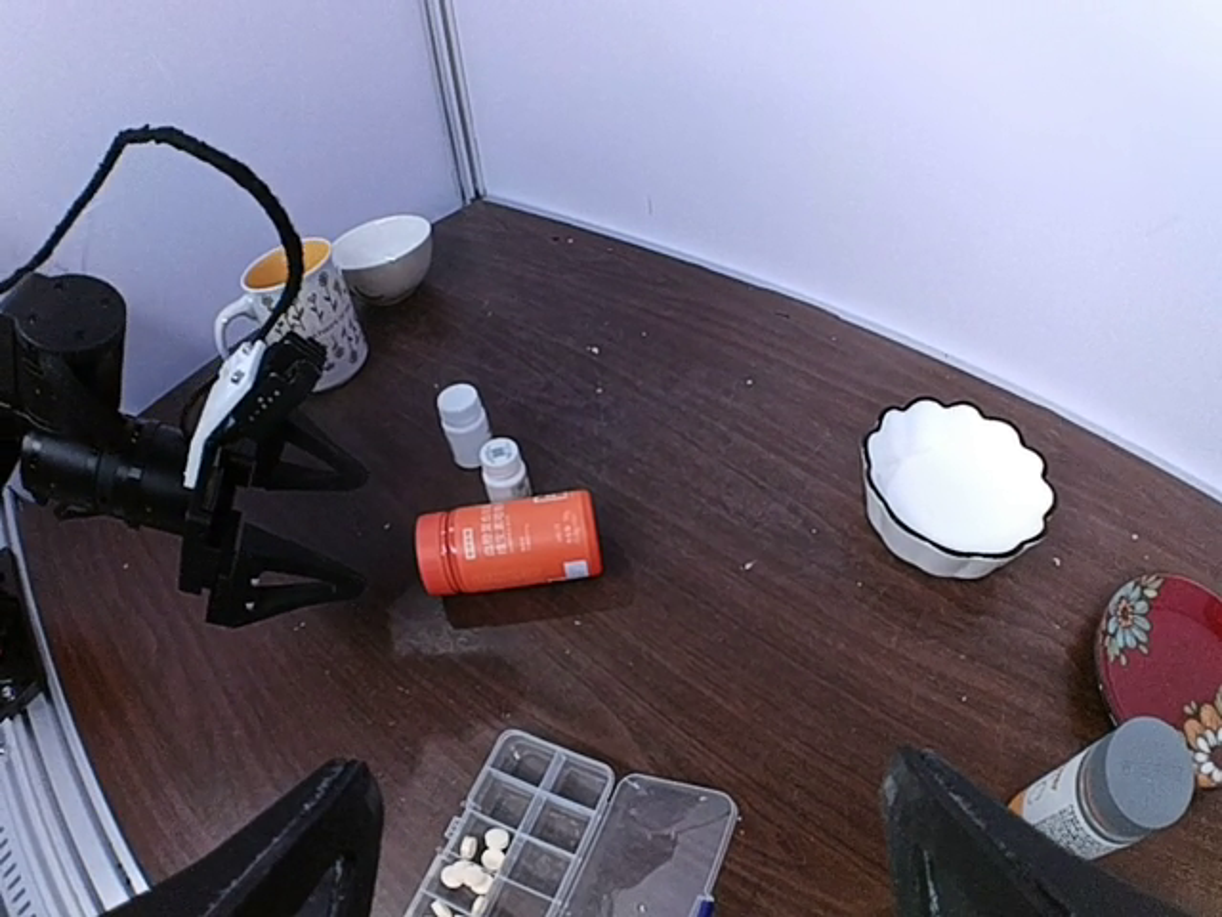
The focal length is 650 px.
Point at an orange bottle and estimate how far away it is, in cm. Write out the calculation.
Location: (541, 539)
Endpoints: (417, 558), (596, 531)
Size in the image = sqrt((596 - 417)^2 + (558 - 531)^2) = 181 px
Physical size: about 10.7 cm
Distance = focal length * physical size / size in the image = 650 * 10.7 / 181 = 38.4 cm
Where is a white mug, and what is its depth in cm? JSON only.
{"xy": [319, 314], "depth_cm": 50.1}
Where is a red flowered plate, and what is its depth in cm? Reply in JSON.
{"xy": [1159, 629], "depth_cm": 32.1}
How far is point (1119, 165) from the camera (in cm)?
35.4
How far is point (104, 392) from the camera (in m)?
0.238
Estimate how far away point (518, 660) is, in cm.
36.7
